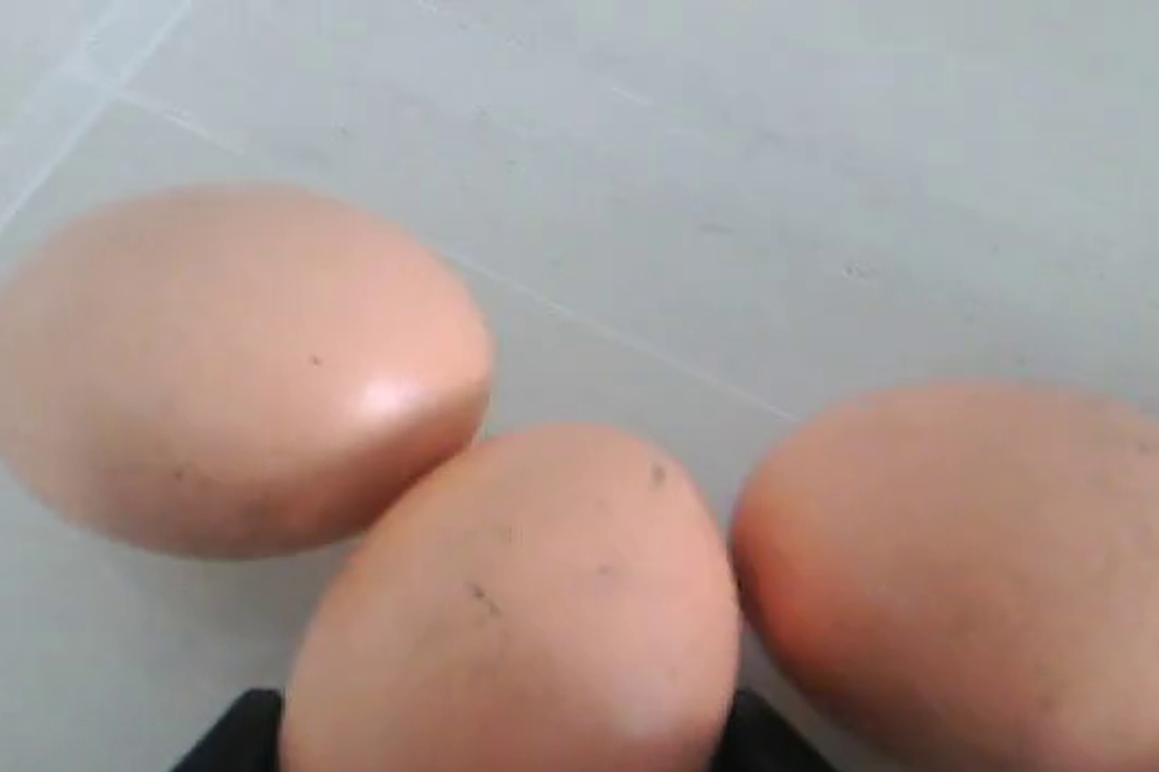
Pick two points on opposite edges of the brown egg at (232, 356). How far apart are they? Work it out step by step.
True size ≈ 4.2 cm
Opposite edges: (232, 187), (232, 555)
Apparent size = 555 - 187 = 368 px
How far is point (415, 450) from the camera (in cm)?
11.7
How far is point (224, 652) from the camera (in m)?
0.14
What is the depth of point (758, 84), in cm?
17.5
